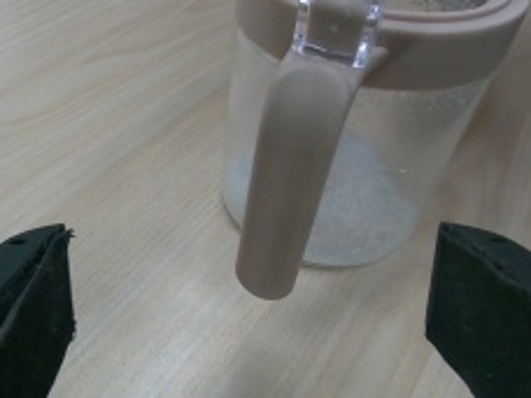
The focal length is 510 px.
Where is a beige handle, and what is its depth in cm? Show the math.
Pixel: (315, 82)
Edge pixels: (257, 148), (326, 175)
Size in the image = sqrt((326 - 257)**2 + (175 - 148)**2) = 74 px
Real size ~ 1.7 cm
Distance = focal length * real size / size in the image = 510 * 1.7 / 74 = 11.7 cm
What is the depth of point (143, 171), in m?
0.213
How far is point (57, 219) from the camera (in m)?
0.193
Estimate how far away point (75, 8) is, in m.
0.312
